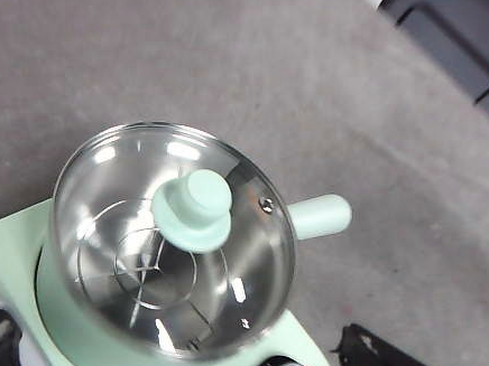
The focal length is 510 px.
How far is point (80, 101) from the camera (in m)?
0.52
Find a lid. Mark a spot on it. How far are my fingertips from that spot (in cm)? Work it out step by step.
Where the fingertips would meet: at (185, 343), depth ≈ 12.3 cm
Lid: at (174, 237), depth ≈ 28.0 cm
Ahead = object depth - fingertip depth = 28.0 - 12.3 = 15.7 cm
Right of the fingertips ≈ -0.5 cm
Down from the fingertips ≈ -2.0 cm
Straight-line distance = √(ahead² + right² + down²) = √(15.7² + (-0.5)² + (-2.0)²) = 15.8 cm
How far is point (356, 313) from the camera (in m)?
0.51
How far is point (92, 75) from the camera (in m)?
0.54
